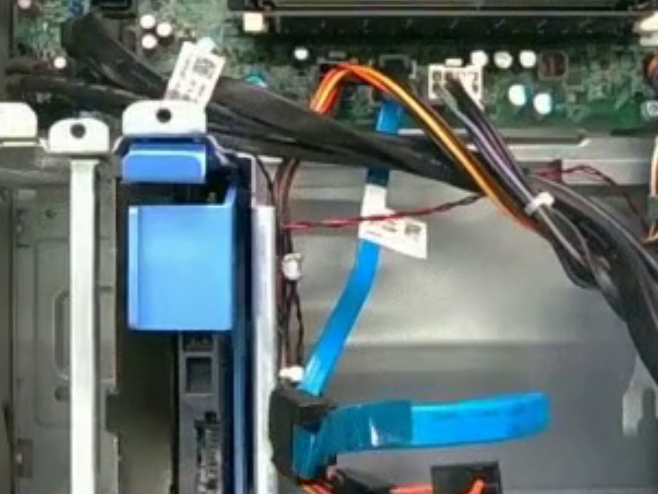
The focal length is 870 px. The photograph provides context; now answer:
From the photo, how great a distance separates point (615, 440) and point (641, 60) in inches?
5.81

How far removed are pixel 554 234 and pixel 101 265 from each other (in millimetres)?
142

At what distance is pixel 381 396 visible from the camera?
1.117ft

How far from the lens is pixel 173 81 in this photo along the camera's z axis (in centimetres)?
25.2

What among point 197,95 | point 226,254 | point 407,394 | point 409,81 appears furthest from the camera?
point 407,394

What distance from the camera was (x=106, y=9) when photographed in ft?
1.016

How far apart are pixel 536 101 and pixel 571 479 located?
0.148m

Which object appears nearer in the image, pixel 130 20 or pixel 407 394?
pixel 130 20

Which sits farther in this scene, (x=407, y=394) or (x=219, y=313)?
(x=407, y=394)

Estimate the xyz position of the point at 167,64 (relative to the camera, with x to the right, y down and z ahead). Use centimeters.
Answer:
(-6.0, -6.7, 31.6)

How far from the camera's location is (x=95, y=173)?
18.4cm

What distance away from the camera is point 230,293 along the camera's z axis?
18.2 centimetres

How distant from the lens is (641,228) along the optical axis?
32.6 cm

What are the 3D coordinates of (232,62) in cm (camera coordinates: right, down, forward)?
(-3.6, -6.9, 31.8)

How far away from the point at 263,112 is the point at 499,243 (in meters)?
0.130

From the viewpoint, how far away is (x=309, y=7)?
0.987 feet

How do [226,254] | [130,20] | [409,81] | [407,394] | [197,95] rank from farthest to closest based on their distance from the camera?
[407,394] > [130,20] > [409,81] > [197,95] > [226,254]

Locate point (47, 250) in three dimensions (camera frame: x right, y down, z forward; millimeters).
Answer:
(-108, 1, 331)

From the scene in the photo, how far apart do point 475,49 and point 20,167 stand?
17.0 cm

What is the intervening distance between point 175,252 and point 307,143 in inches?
3.60

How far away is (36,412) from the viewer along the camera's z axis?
0.331m

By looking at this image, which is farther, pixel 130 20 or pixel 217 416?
pixel 130 20

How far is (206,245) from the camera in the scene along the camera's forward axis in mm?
181
